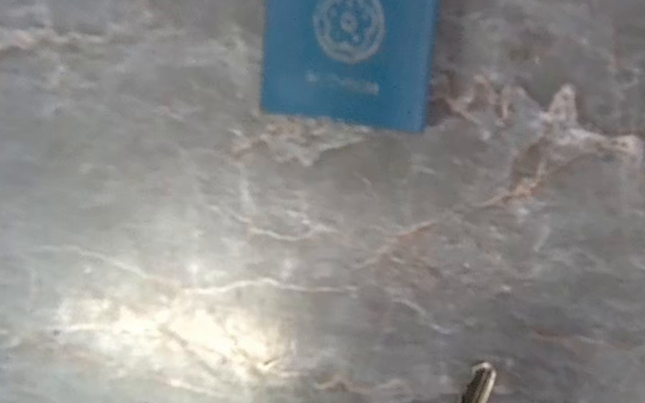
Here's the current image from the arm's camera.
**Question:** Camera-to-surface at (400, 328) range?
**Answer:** 3.5 in

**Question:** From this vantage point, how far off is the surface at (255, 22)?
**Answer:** 3.4 in

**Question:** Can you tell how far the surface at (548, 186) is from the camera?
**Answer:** 3.2 in

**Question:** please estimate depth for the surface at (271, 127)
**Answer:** 3.5 in

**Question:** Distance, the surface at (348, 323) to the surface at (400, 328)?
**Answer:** 0.4 in

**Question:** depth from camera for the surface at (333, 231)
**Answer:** 3.5 in

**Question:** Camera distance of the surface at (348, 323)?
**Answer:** 3.5 in

